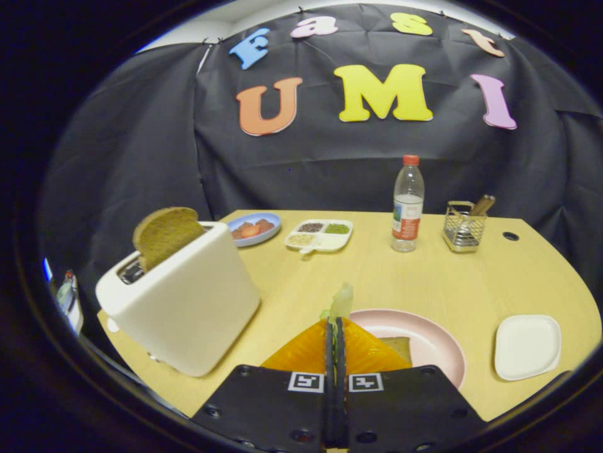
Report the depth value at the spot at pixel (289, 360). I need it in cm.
8.2 centimetres

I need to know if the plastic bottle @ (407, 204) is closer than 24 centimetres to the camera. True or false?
false

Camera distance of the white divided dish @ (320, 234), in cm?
52.7 centimetres

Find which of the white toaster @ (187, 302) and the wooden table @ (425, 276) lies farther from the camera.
the wooden table

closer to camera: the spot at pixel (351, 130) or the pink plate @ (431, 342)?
the pink plate @ (431, 342)

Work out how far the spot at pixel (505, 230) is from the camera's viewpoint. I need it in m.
0.385 metres

